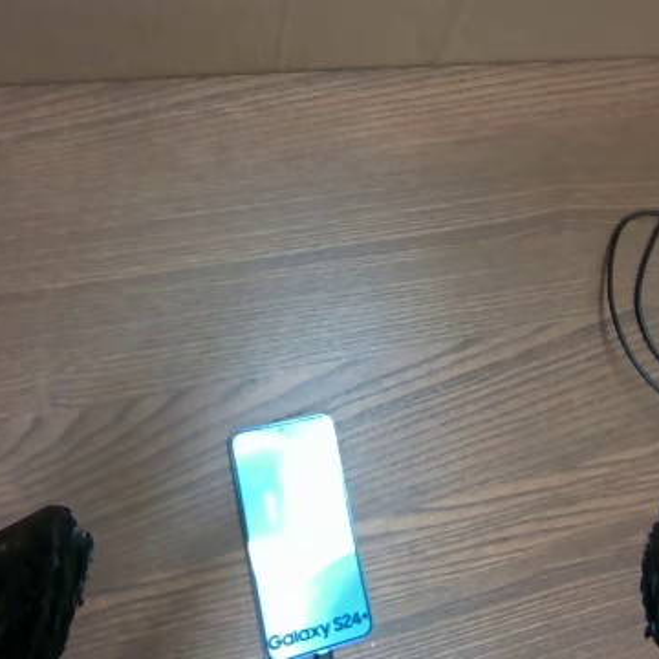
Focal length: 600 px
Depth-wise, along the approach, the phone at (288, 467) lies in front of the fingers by 27.2 cm.
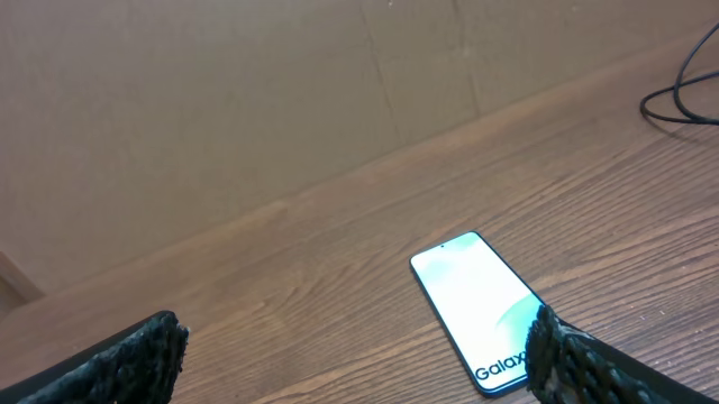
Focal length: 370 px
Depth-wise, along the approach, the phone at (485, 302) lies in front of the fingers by 15.9 cm.
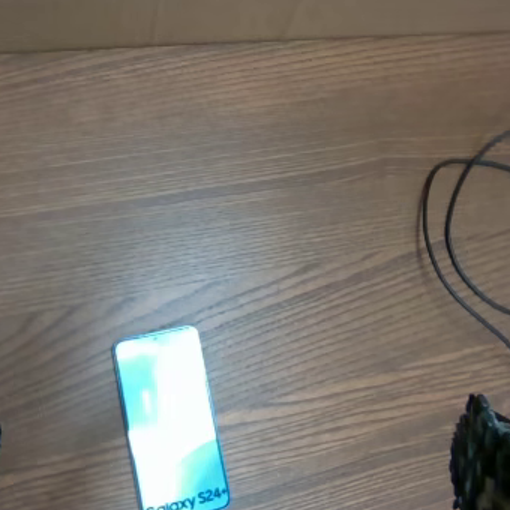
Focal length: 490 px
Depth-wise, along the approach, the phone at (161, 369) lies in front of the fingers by 27.2 cm.
